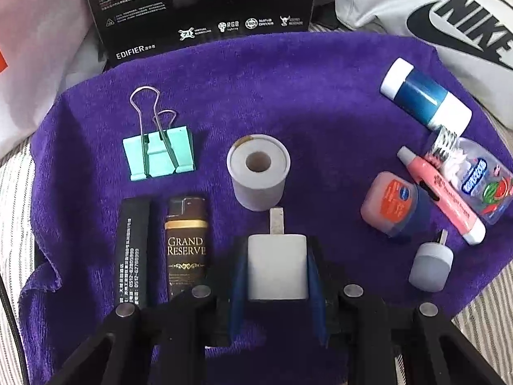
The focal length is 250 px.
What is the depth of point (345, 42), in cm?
18.2
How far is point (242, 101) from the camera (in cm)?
17.1
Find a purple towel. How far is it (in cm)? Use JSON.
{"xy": [305, 89], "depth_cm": 18.2}
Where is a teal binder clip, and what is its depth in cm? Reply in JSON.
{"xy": [164, 152], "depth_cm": 13.5}
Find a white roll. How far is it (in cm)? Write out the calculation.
Pixel: (258, 159)
Opposite edges: (232, 179), (290, 163)
Size in pixels = √((290 - 232)² + (179 - 163)²) = 60 px
True size ≈ 2.8 cm
Distance = focal length · true size / size in pixels = 250 · 2.8 / 60 = 11.7 cm
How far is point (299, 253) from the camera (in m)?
0.103
